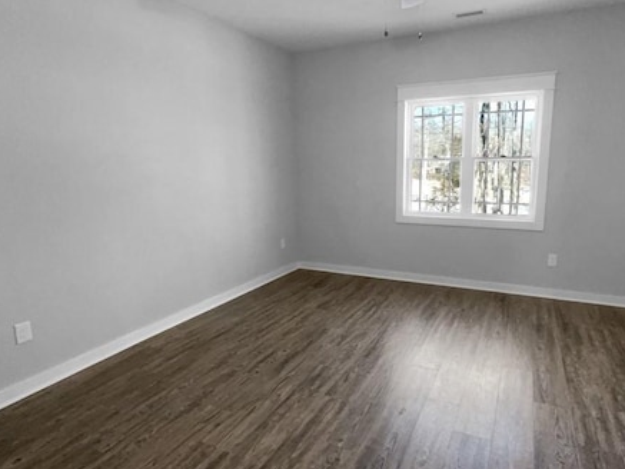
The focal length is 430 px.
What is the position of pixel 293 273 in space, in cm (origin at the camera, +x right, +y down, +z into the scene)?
(-25, 53, 554)

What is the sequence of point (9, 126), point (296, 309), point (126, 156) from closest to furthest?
point (9, 126) < point (126, 156) < point (296, 309)

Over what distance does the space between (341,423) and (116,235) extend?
2182 millimetres

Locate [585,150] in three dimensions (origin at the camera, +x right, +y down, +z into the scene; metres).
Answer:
(2.58, -0.77, 4.20)

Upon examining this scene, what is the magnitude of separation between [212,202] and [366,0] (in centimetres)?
223

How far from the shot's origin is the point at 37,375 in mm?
2664

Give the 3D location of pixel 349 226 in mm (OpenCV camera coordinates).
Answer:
(463, -78, 5442)

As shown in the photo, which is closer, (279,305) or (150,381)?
(150,381)

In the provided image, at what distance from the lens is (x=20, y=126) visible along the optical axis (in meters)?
2.59

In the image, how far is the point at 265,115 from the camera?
500 cm

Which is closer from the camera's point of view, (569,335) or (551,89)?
(569,335)

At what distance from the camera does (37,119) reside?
8.82 feet

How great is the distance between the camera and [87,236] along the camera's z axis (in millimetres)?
3014

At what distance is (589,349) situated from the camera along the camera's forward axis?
3168mm

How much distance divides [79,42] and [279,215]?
2884 mm

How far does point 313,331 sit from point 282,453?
5.25ft

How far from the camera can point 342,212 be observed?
547 cm

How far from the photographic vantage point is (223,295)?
174 inches

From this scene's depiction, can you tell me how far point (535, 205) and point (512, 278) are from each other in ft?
2.59

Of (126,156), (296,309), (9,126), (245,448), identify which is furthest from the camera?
(296,309)

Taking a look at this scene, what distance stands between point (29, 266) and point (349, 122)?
3798 mm

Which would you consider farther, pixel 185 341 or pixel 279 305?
pixel 279 305

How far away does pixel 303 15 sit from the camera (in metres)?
4.10
